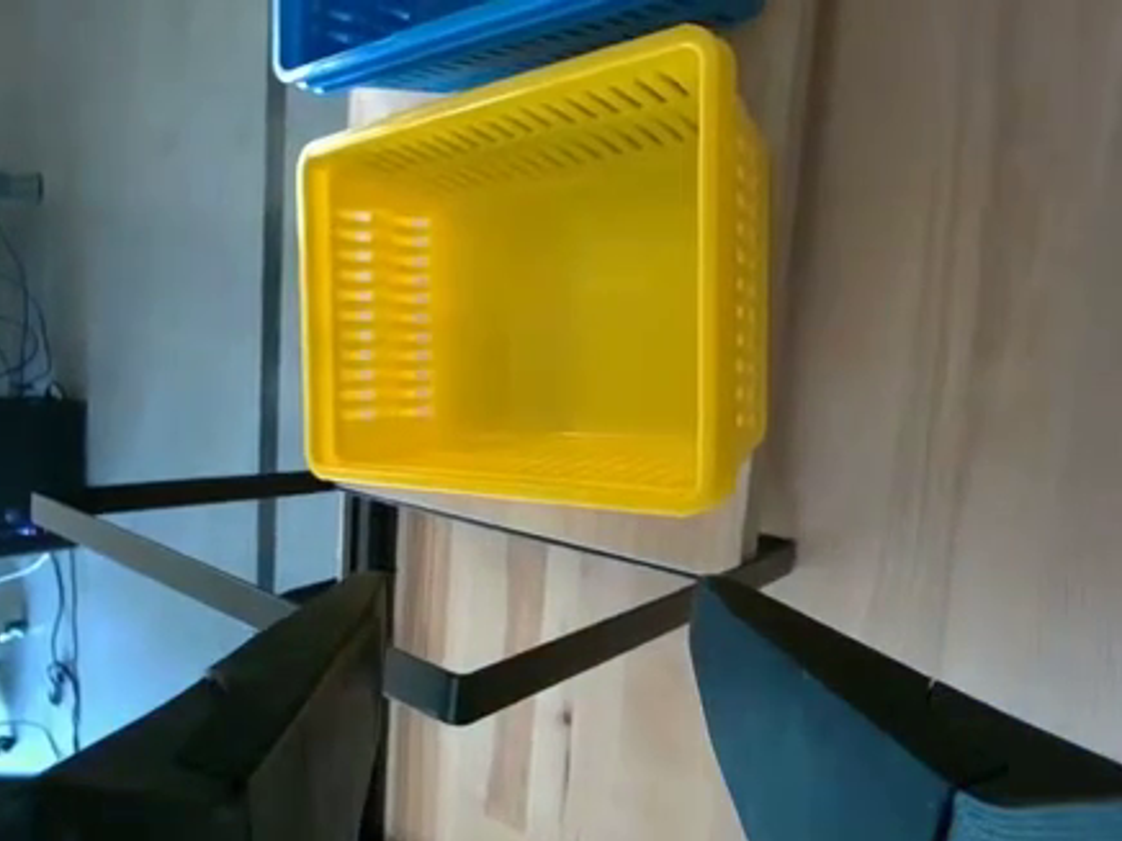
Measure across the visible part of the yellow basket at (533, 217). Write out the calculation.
True span ≈ 11.6 cm
Edges: (530, 72), (541, 501)
Span in pixels = √((541 − 530)² + (501 − 72)²) = 429 px
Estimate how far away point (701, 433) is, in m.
0.199
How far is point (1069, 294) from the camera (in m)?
0.236
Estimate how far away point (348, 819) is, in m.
0.085
